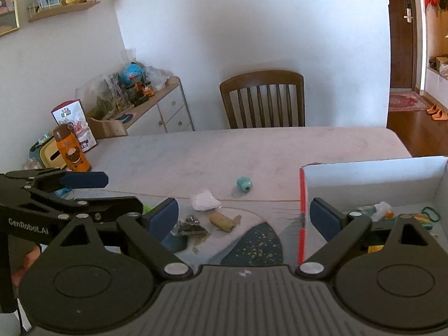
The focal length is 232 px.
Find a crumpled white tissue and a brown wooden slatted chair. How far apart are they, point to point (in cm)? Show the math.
Crumpled white tissue: at (204, 200), depth ≈ 45.3 cm
Brown wooden slatted chair: at (264, 100), depth ≈ 127.8 cm
Offset in the image plane ≈ 41.1 cm
Depth offset = 127.8 − 45.3 = 82.5 cm
Straight-line distance = √(offset in the image plane² + depth offset²) = √(41.1² + 82.5²) = 92.2 cm
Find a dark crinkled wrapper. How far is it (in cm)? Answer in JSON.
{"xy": [190, 228], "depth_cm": 38.7}
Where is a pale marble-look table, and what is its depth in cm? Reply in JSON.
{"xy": [278, 153], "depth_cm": 58.2}
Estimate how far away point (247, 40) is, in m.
1.185
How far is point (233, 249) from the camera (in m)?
0.365
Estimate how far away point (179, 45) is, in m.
1.262
